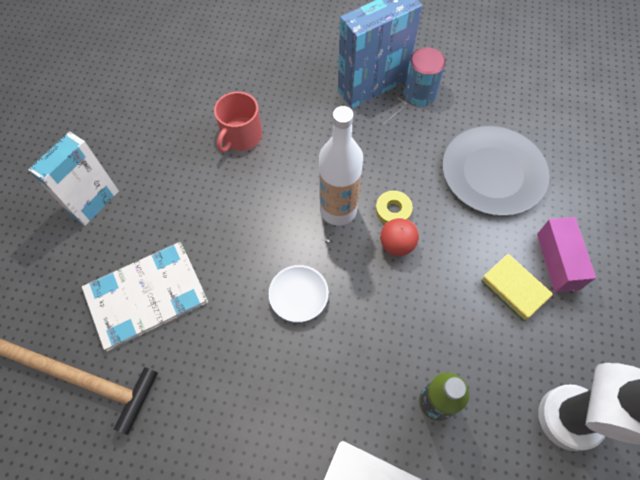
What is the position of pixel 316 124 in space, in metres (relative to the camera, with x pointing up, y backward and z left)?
(0.257, -1.167, 0.008)

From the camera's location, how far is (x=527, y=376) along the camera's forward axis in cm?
92.8

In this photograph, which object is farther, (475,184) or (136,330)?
(475,184)

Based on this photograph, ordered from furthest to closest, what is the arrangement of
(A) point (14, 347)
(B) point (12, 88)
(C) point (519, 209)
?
(B) point (12, 88) → (C) point (519, 209) → (A) point (14, 347)

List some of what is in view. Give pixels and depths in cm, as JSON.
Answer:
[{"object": "mug", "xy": [238, 114], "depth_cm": 116.1}, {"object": "sponge", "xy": [516, 287], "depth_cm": 97.2}]

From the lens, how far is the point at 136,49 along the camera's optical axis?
126.7 centimetres

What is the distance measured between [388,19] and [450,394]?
0.697m

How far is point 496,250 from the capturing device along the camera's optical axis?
3.387 ft

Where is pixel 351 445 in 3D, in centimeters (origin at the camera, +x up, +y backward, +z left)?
(-34.1, -87.0, -5.2)

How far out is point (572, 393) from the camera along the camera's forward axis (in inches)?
34.67

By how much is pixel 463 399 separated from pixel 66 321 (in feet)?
2.359

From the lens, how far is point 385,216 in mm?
1045

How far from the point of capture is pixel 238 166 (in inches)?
44.14

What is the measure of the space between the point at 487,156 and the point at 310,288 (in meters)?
0.480

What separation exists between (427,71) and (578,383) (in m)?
0.665

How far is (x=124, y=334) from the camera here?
95.2cm

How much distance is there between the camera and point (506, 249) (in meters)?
1.033

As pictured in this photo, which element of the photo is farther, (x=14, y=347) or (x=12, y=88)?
(x=12, y=88)
